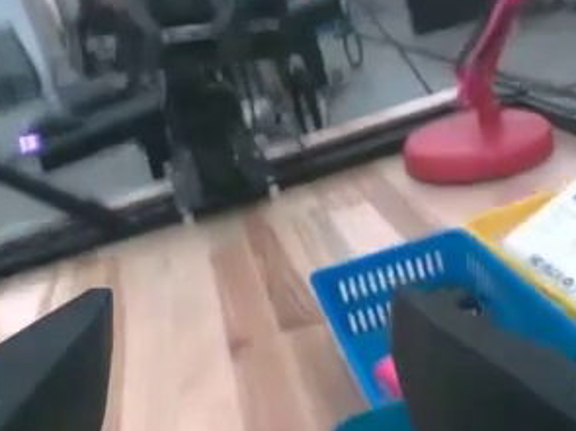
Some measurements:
The distance between the lens and the spot at pixel [200, 28] is 55.3 centimetres.
The distance between the lens and the spot at pixel [336, 211] is 68.0 centimetres.
The distance between the lens and the spot at pixel [264, 303] is 55.1 centimetres.
The distance between the lens and the spot at pixel [14, 305] is 66.9 centimetres.
The distance between the lens and the spot at pixel [518, 379] is 7.7 centimetres.
The distance between the lens and the spot at pixel [459, 192] is 65.3 centimetres.
The range from the camera to the spot at pixel [418, 170] is 70.4 centimetres.
distance from the spot at pixel [418, 170] to the spot at pixel [200, 28] is roughly 28.8 centimetres
